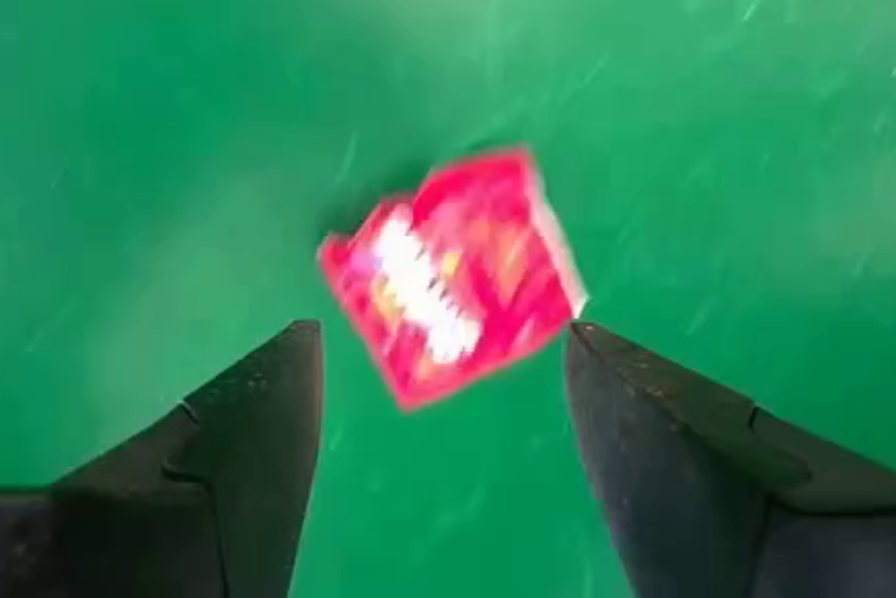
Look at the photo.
Can the hand, opened 4cm, get around the flat red candy?
1: Yes 2: No
Answer:
2
